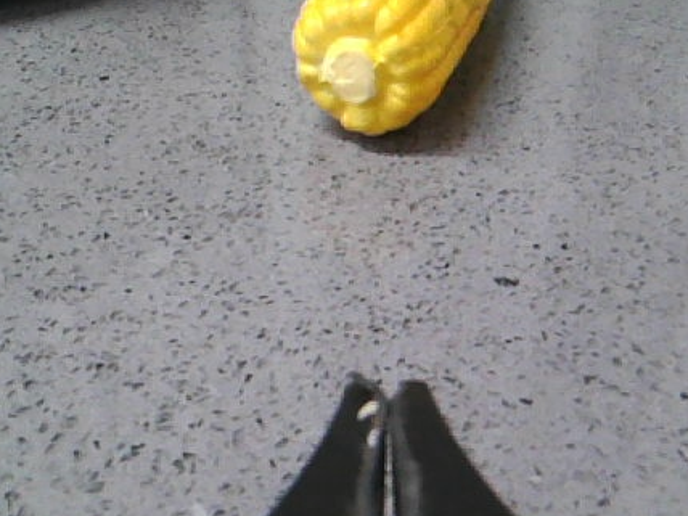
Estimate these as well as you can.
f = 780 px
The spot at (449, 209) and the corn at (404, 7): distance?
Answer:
About 61 millimeters
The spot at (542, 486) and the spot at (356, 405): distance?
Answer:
About 61 millimeters
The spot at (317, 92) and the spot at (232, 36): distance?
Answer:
About 84 millimeters
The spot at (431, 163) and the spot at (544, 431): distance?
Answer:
About 103 millimeters
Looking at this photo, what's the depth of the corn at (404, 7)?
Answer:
About 226 millimeters
